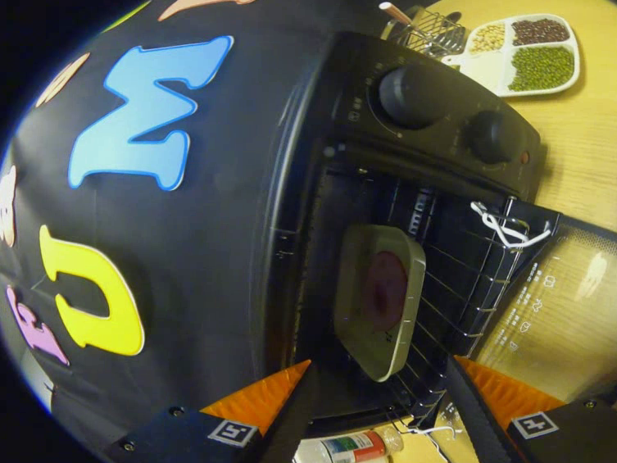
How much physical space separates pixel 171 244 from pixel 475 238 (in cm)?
43.8

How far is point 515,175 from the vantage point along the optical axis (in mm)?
133

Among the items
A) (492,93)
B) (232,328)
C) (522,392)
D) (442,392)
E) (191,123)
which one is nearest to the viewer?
(522,392)

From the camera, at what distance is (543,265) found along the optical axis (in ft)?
0.440

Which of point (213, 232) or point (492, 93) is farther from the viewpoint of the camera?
point (213, 232)

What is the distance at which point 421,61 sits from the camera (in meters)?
0.099

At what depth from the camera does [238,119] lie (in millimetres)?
372

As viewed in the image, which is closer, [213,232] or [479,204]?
[479,204]

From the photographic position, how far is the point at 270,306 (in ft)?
0.411

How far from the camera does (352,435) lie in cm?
26.4

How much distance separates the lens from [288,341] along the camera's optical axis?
0.134m

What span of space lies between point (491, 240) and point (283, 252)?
0.396 feet

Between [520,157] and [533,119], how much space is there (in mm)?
78

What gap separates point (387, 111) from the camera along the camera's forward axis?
0.344 feet

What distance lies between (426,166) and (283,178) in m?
0.074

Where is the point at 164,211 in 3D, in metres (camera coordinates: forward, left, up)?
(0.394, 0.247, 0.044)

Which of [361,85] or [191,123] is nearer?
[361,85]

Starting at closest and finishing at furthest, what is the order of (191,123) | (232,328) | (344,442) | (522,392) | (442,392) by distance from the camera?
(522,392)
(442,392)
(344,442)
(191,123)
(232,328)

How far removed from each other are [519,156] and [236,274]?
0.439m

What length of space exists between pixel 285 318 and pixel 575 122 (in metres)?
0.261

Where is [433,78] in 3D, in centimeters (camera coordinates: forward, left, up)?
(9.6, -5.2, 8.7)

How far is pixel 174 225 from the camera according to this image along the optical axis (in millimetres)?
404

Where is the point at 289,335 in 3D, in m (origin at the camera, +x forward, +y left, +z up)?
(0.133, 0.013, -0.063)
